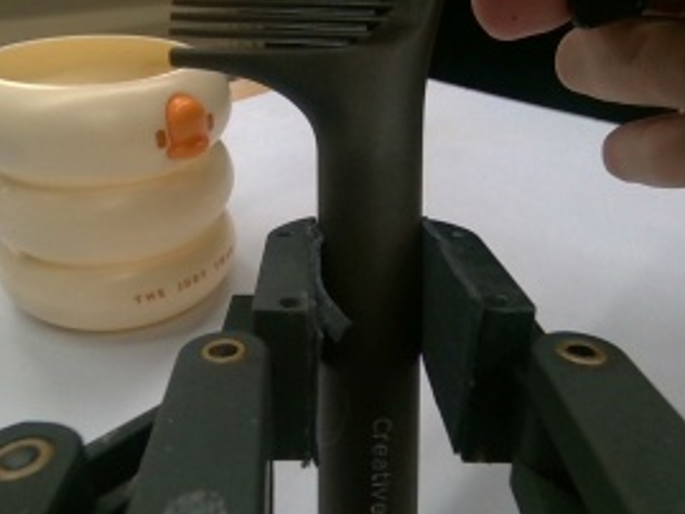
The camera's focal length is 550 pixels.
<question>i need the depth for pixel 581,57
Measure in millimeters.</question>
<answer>154 mm.</answer>
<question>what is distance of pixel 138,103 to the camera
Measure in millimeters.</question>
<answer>176 mm.</answer>
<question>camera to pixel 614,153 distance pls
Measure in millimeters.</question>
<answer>162 mm.</answer>
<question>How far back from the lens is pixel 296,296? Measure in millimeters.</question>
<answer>76 mm.</answer>
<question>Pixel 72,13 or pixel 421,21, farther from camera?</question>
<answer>Pixel 72,13.</answer>
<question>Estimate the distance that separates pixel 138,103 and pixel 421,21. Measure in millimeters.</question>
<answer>120 mm.</answer>
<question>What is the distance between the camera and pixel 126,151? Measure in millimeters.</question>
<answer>178 mm.</answer>
